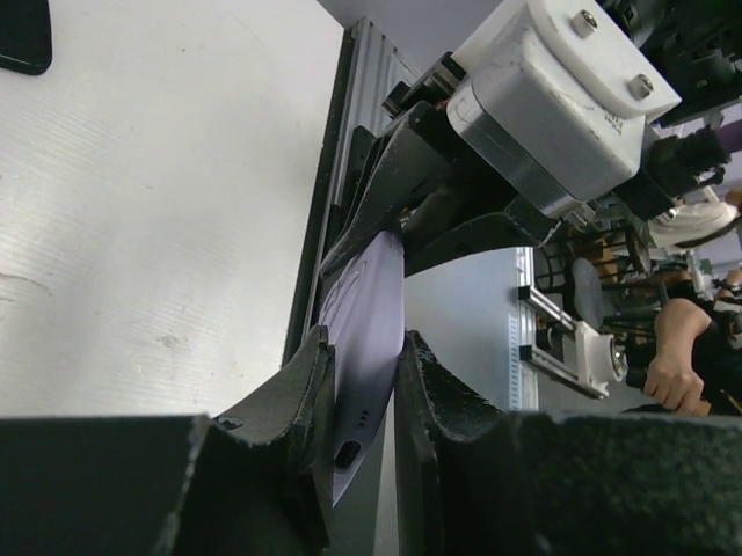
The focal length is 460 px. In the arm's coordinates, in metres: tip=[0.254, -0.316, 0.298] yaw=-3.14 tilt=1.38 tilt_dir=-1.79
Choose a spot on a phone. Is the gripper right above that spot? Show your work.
Phone: pixel (35, 52)
Where the gripper would land: (84, 406)
Offset right in the picture ~ -0.097 m
Offset up in the picture ~ 0.245 m
Picture right, in the arm's axes = (cos(yaw), sin(yaw)) = (cos(-3.14), sin(-3.14)) = (-1.000, -0.002)
Picture up, in the arm's axes = (-sin(yaw), cos(yaw)) = (0.002, -1.000)
Move = offset right * picture right + offset up * picture up = -0.097 * (-1.000, -0.002) + 0.245 * (0.002, -1.000) = (0.097, -0.245) m
Goal = tip + move = (0.254, -0.316) + (0.097, -0.245) = (0.351, -0.561) m
Distance to move = sqrt(0.097**2 + (-0.245)**2) = 0.264 m
Lined up (within 0.02 m)? 0.264 >= 0.02, so no
